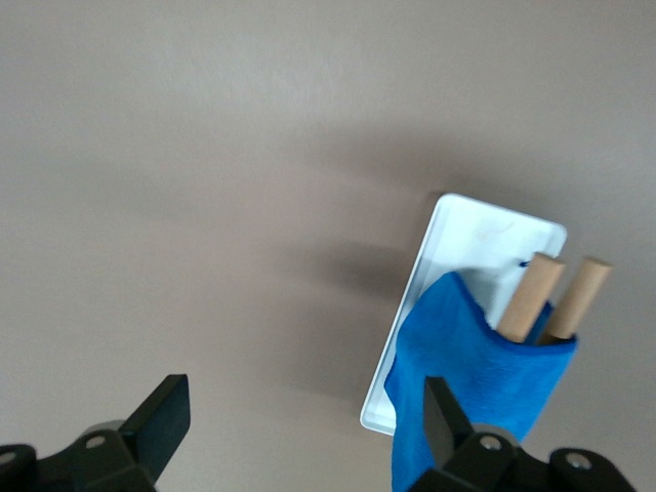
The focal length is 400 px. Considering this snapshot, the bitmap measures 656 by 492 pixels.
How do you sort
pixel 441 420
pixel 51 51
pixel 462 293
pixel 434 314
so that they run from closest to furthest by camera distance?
pixel 441 420
pixel 462 293
pixel 434 314
pixel 51 51

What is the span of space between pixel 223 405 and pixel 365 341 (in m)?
0.165

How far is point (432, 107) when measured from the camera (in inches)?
12.15

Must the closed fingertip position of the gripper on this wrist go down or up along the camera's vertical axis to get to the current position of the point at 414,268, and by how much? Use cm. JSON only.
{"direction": "up", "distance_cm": 4.7}

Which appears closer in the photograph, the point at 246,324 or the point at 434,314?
the point at 434,314

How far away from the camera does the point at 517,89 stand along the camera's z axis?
300 millimetres

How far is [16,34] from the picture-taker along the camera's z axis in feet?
1.050

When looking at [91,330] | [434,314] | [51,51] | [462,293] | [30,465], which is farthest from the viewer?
[91,330]

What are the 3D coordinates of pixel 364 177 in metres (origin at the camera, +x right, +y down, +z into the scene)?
(0.027, -0.060, 0.329)

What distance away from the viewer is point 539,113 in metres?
0.303

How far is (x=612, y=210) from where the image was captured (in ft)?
1.046

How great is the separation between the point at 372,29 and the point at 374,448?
38.7 centimetres

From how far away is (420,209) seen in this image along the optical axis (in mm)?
332

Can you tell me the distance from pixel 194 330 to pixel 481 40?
35.1cm

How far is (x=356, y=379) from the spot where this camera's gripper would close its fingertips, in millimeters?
233

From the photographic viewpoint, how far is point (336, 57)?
0.304 m

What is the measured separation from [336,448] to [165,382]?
31.9 cm

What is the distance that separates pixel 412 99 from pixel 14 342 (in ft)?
1.498

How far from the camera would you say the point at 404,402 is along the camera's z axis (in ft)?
0.971

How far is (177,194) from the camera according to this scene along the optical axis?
1.138 ft

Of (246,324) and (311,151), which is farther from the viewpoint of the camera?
(246,324)

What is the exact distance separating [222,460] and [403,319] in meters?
0.258

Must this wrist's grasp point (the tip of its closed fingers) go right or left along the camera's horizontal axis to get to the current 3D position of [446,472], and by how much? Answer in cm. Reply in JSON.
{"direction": "right", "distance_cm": 3.8}

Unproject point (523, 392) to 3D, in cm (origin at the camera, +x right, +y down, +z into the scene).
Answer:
(10.7, 7.9, 21.9)

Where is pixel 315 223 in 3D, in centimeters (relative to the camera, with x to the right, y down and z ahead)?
(-1.4, -2.3, 34.4)

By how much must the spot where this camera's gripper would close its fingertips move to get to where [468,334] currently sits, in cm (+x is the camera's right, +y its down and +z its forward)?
(9.3, -1.1, 7.5)
